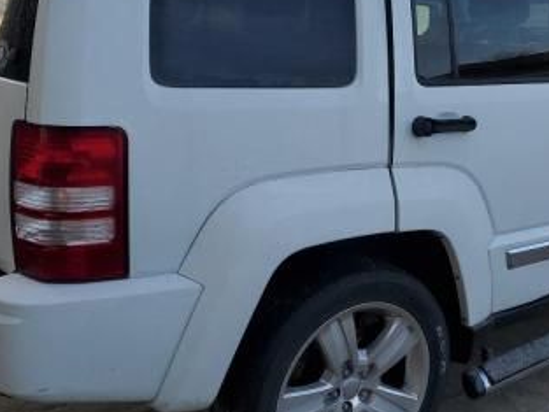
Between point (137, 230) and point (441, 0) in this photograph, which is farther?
point (441, 0)

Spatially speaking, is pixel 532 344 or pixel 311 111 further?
pixel 532 344

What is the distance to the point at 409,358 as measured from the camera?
3065mm

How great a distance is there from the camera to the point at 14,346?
239 centimetres

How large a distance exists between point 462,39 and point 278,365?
1.23 meters

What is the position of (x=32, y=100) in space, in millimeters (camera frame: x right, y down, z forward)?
(-606, -267, 2372)

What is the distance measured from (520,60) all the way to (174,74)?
134cm

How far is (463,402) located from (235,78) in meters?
1.86

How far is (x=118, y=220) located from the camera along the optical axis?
2410 millimetres

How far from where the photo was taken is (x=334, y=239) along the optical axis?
8.70 ft

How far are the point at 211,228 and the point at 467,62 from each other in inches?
42.8

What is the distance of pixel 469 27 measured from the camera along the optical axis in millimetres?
2989

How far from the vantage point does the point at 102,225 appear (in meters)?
2.40

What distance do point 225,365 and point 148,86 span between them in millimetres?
810

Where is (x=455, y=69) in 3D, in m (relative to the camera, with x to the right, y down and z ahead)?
(0.59, -0.45, 2.94)

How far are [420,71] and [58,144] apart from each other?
115 cm

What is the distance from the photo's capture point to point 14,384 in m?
2.42

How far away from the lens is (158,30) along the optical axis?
2.42m

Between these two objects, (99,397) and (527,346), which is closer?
(99,397)

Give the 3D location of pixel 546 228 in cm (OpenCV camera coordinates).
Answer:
(102, 9, 331)

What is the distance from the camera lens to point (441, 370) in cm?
310
